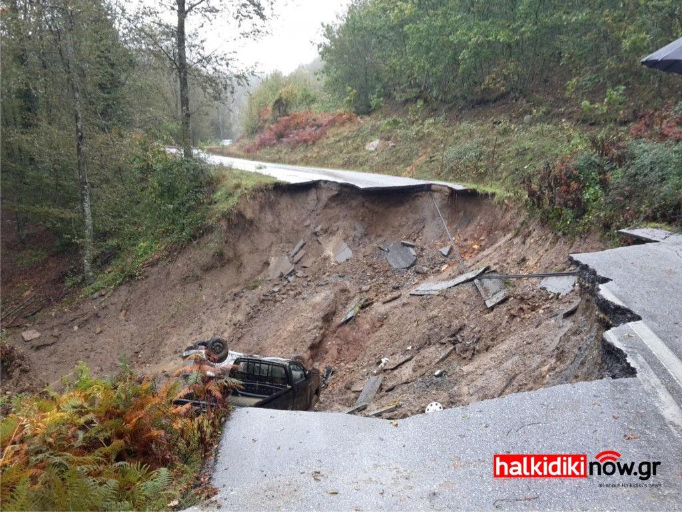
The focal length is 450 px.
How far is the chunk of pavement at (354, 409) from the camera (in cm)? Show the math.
Endpoints: (344, 412), (367, 406)
Physical span ≈ 36.9 cm
Span in the image = sqrt((367 - 344)^2 + (412 - 406)^2) = 24 px
Distance from the camera = focal length * physical span / span in the image = 450 * 36.9 / 24 = 691.9 cm
